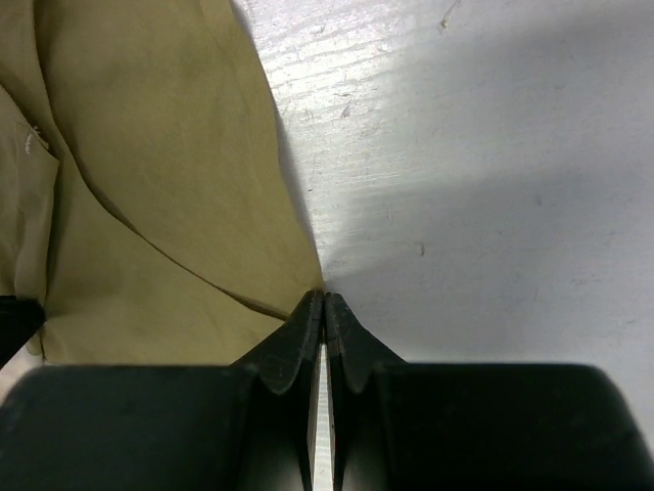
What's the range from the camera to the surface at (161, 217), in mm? around 152 millimeters
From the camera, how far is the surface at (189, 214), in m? around 0.148 meters
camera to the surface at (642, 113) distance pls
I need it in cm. around 10.8 centimeters
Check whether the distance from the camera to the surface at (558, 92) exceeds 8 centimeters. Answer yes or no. yes
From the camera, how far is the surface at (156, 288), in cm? around 16.4 centimeters
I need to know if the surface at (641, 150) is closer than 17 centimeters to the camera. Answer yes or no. yes
